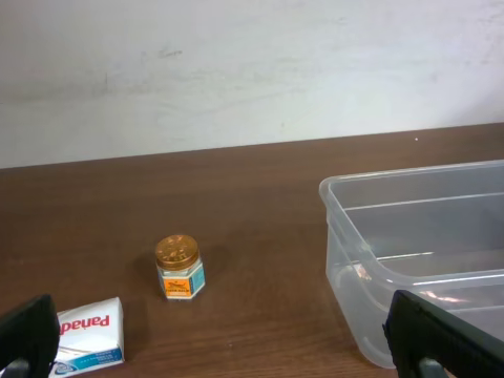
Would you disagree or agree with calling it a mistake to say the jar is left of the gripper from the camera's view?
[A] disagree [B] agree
A
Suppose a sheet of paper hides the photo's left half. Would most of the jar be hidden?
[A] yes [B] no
A
